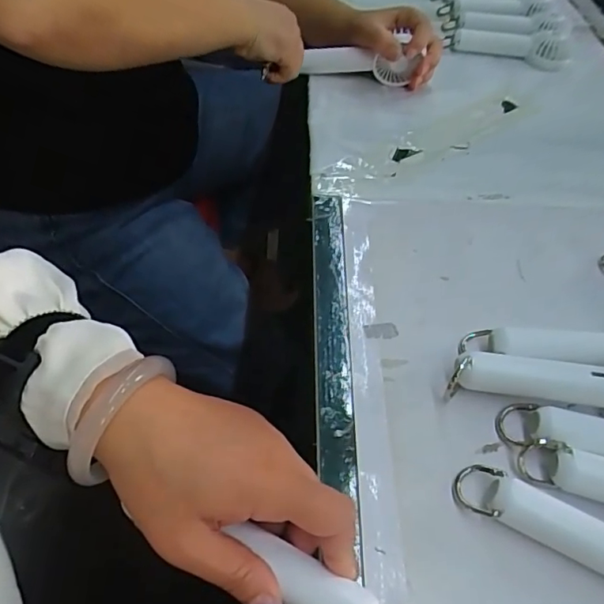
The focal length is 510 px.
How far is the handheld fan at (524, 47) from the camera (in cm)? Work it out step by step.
Opposite edges: (451, 48), (570, 51)
Physical span: about 15.2 cm
Span in the image = sqrt((570 - 451)^2 + (51 - 48)^2) = 119 px
Distance = focal length * physical span / span in the image = 510 * 15.2 / 119 = 65.1 cm
